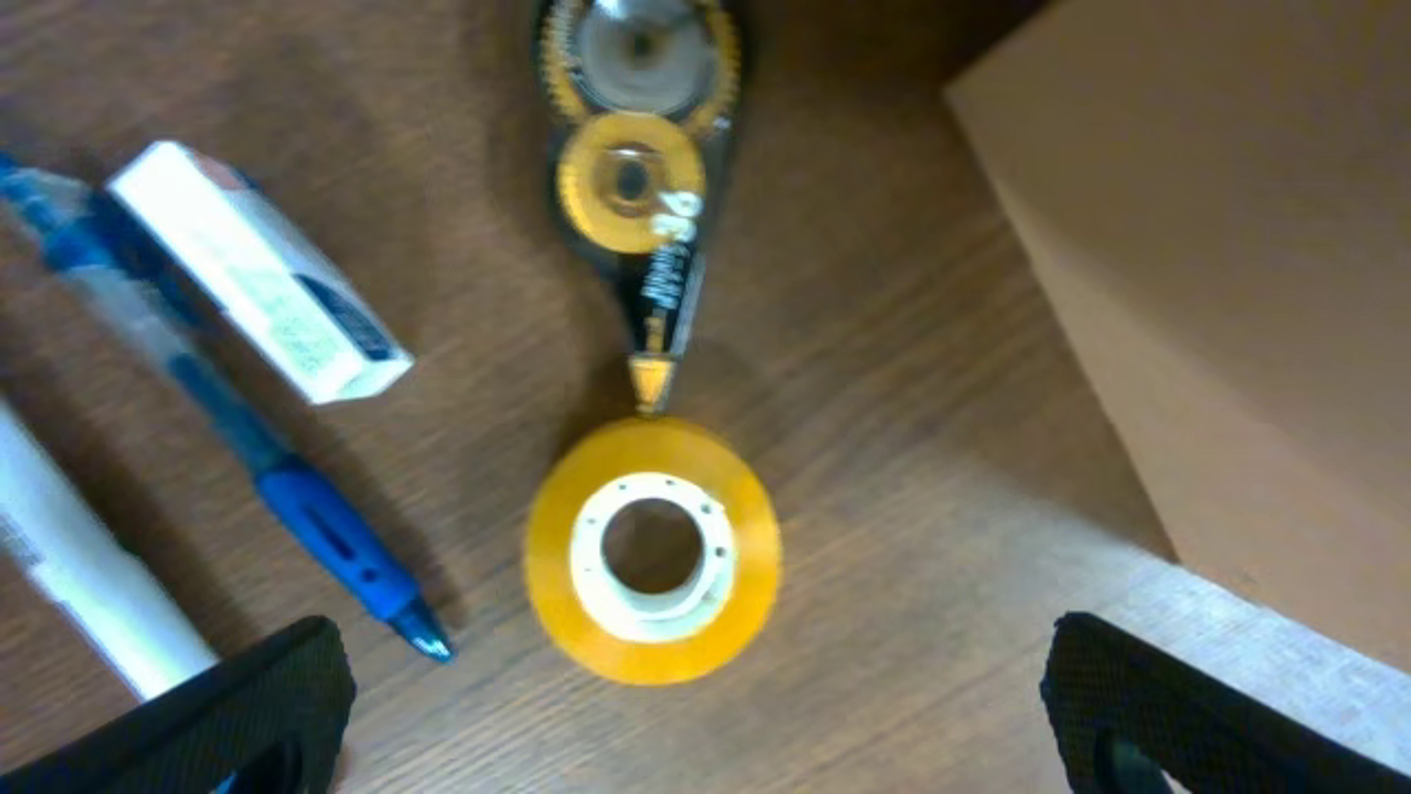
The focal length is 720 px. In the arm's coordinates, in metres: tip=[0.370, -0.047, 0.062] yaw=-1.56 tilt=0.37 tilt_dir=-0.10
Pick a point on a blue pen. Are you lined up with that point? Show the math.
Blue pen: at (47, 199)
Spot straight below the gripper: (689, 532)
Error right in the picture: about -0.130 m
Error up in the picture: about 0.068 m
Picture right, in the arm's axes = (cos(yaw), sin(yaw)) = (cos(-1.56), sin(-1.56)) = (0.011, -1.000)
Picture up, in the arm's axes = (-sin(yaw), cos(yaw)) = (1.000, 0.011)
Move = error right * picture right + error up * picture up = -0.130 * (0.011, -1.000) + 0.068 * (1.000, 0.011) = (0.067, 0.131) m
Target = tip + move = (0.370, -0.047) + (0.067, 0.131) = (0.437, 0.084) m
Length of the move = sqrt(0.067^2 + 0.131^2) = 0.147 m
Lined up (within 0.02 m)? 0.147 >= 0.02, so no
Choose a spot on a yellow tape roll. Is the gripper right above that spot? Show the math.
Yellow tape roll: at (658, 638)
Spot straight below the gripper: (689, 532)
Error right in the picture: about -0.007 m
Error up in the picture: about -0.022 m
Picture right, in the arm's axes = (cos(yaw), sin(yaw)) = (cos(-1.56), sin(-1.56)) = (0.011, -1.000)
Picture up, in the arm's axes = (-sin(yaw), cos(yaw)) = (1.000, 0.011)
Move = error right * picture right + error up * picture up = -0.007 * (0.011, -1.000) + (-0.022) * (1.000, 0.011) = (-0.022, 0.007) m
Target = tip + move = (0.370, -0.047) + (-0.022, 0.007) = (0.348, -0.040) m
Length of the move = sqrt((-0.022)^2 + 0.007^2) = 0.023 m
Lined up (within 0.02 m)? 0.023 >= 0.02, so no
